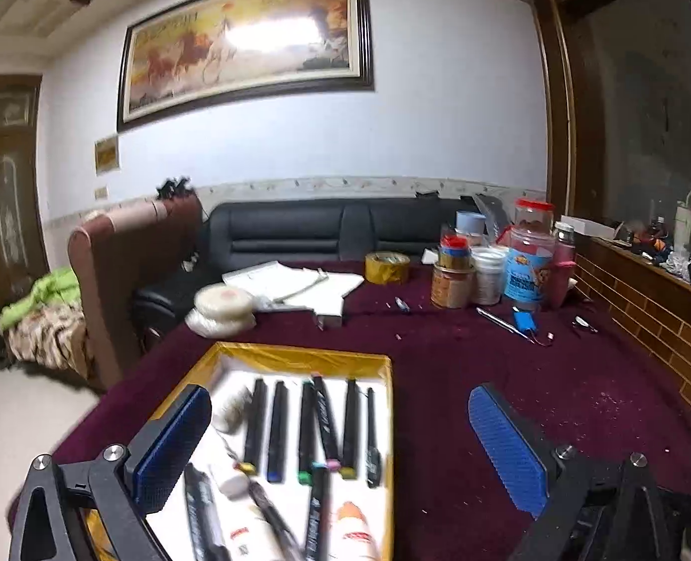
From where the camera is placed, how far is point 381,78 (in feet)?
5.198

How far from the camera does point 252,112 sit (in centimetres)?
168.5

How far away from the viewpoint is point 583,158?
1177 millimetres

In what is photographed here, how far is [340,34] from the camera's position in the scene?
4.886ft

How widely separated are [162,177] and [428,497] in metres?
2.324

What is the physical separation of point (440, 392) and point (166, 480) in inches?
13.79

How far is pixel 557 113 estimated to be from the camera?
1291 millimetres

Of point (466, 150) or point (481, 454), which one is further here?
point (466, 150)

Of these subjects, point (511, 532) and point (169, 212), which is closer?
point (511, 532)

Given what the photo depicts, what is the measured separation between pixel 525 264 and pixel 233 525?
0.615 metres

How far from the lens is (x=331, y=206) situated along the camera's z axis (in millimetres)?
1694

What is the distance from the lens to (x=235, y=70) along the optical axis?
1583 mm

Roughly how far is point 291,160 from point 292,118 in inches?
10.90

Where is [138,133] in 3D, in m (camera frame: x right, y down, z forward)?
(-1.532, -1.133, 1.716)

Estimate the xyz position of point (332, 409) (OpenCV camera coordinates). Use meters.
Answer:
(-0.014, 0.145, 0.325)

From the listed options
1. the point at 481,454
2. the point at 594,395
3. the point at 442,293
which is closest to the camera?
the point at 481,454

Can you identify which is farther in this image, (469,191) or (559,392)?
(469,191)

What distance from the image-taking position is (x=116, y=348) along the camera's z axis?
113.2 centimetres

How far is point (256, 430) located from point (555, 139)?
78.05 inches

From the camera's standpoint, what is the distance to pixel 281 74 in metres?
1.597

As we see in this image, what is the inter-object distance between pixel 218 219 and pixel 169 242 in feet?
1.084

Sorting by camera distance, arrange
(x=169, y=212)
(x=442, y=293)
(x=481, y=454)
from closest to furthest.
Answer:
(x=481, y=454) → (x=442, y=293) → (x=169, y=212)

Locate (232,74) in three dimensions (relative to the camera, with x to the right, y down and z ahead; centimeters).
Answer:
(-73.1, -137.5, 159.3)
